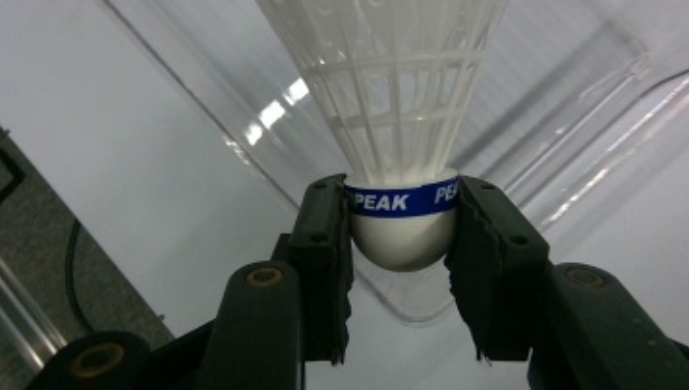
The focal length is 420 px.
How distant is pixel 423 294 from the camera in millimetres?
192

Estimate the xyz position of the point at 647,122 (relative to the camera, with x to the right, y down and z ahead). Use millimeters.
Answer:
(137, -33, 183)

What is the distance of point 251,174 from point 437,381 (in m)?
0.130

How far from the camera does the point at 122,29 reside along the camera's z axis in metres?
0.212

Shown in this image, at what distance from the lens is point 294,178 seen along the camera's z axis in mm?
201

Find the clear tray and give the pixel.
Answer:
(618,89)

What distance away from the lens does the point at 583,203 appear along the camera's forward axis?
18.5 cm

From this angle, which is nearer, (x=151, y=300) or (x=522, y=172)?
(x=522, y=172)

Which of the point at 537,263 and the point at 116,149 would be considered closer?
the point at 537,263

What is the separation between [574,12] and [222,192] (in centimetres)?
18.4

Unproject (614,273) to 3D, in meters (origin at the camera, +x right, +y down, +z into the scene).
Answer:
(0.122, 0.035, 0.183)

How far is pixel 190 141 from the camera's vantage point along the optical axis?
0.207 m

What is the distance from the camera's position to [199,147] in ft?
0.678

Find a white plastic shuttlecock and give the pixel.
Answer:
(390,82)

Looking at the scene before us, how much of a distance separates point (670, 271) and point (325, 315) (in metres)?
0.182

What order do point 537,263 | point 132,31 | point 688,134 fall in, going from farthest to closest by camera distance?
point 132,31 → point 688,134 → point 537,263

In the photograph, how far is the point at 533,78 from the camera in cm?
18.8

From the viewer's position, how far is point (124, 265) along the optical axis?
0.212 metres

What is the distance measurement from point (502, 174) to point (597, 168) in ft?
0.139
